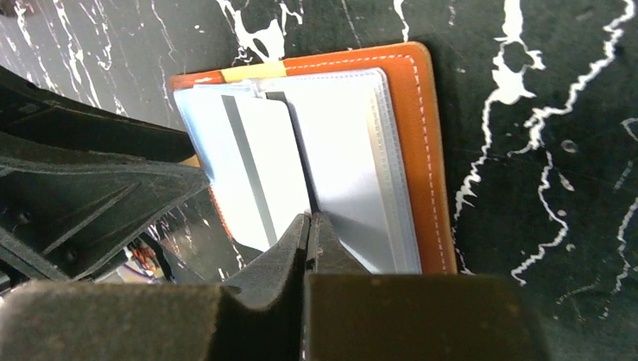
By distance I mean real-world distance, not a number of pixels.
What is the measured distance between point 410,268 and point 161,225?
30.8 cm

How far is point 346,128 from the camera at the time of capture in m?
0.123

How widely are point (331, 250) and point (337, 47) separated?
65 mm

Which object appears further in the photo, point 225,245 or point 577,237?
point 225,245

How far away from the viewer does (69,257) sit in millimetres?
182

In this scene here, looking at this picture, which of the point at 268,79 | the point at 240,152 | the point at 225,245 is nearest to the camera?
the point at 268,79

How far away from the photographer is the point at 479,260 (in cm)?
12.4

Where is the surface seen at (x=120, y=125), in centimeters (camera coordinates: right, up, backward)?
(-10.5, 2.9, -20.0)

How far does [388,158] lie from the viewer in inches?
4.62

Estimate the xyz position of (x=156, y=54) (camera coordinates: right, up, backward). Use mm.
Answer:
(-89, 69, -207)

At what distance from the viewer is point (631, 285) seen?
3.69 inches

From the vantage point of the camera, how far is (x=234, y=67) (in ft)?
0.540

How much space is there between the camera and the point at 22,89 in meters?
0.179

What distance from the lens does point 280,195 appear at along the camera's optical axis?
16.8cm

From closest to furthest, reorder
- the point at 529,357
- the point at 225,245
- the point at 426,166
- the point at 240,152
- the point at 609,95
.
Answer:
1. the point at 529,357
2. the point at 609,95
3. the point at 426,166
4. the point at 240,152
5. the point at 225,245

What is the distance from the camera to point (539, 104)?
88mm

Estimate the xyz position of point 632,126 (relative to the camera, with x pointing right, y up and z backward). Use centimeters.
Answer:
(6.7, 1.2, -7.8)

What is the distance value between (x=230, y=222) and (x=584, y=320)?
176mm

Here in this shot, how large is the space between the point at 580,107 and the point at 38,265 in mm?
205

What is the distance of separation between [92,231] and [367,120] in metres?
0.152

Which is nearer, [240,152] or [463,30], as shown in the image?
[463,30]

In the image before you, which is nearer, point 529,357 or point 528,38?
point 529,357
